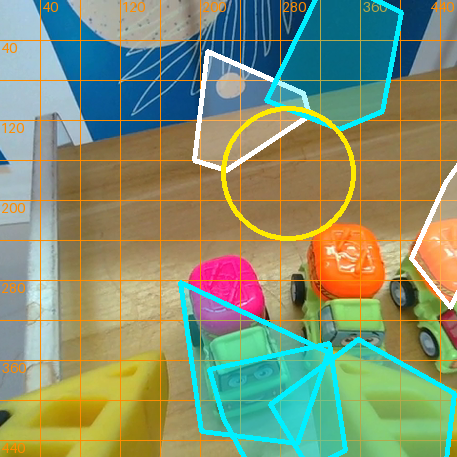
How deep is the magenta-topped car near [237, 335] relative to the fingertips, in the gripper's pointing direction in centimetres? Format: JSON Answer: {"value_cm": 2.6}
